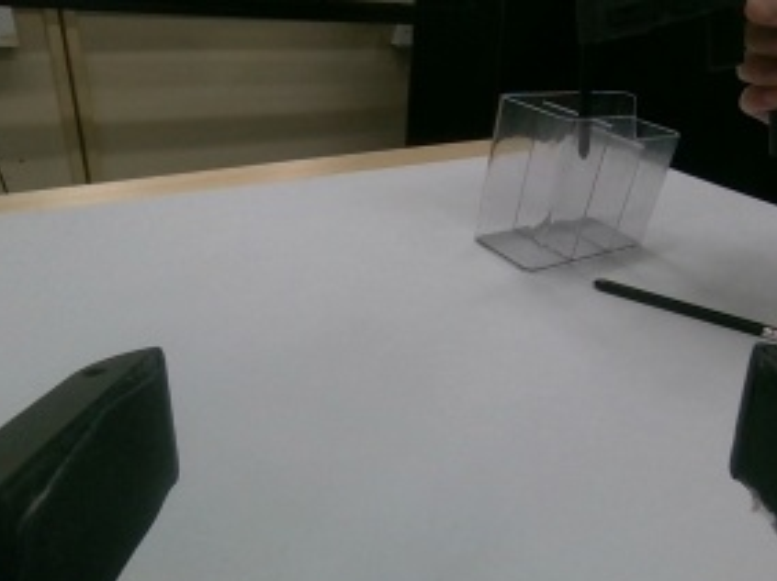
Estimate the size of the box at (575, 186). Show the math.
Real size ≈ 12.6 cm
Edge pixels: (561, 263), (594, 92)
Apparent size = √((594 - 561)² + (263 - 92)²) = 174 px
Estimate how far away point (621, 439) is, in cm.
26.4
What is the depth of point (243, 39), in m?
1.472
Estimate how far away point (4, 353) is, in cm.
26.5
